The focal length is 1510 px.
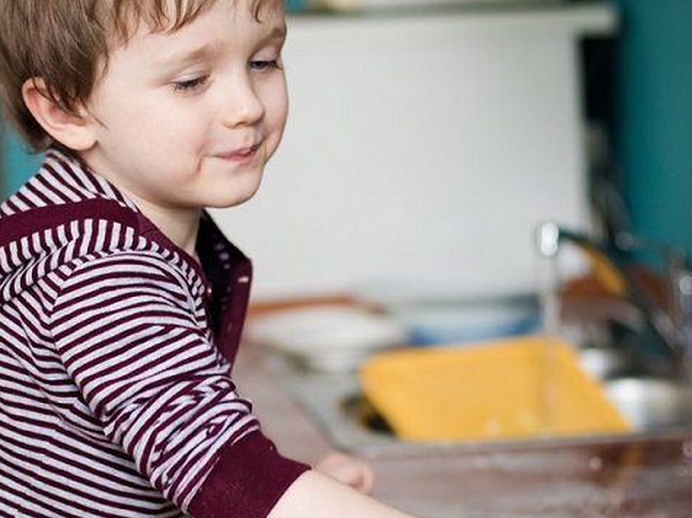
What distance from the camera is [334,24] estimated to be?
253 centimetres

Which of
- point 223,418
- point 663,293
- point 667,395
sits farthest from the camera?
point 663,293

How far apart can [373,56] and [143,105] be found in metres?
1.56

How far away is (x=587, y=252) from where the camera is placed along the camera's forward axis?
1927 mm

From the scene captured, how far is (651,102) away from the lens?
99.0 inches

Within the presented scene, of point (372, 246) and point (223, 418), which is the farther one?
point (372, 246)

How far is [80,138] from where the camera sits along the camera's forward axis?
1.06 metres

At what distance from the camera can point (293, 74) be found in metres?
2.53

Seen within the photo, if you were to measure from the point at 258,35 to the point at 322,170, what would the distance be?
1528 mm

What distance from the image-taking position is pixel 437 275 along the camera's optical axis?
2568mm

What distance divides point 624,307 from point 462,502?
4.02 ft

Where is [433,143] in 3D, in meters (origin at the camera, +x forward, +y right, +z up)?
(2.58, 0.15, 0.20)

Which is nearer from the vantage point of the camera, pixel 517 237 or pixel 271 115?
pixel 271 115

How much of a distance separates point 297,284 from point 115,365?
5.38 feet

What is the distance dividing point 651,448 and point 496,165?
1.17 metres

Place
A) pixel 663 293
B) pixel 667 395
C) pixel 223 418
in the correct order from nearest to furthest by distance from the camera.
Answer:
pixel 223 418
pixel 667 395
pixel 663 293

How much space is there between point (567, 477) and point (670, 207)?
1167mm

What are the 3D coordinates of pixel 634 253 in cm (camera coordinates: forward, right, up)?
(256, 48, 1)

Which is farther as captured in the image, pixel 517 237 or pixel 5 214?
pixel 517 237

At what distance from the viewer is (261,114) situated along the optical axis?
102cm

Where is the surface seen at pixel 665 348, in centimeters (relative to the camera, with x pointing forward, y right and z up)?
(206, 43, -12)

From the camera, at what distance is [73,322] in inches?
37.1

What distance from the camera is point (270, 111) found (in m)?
1.05
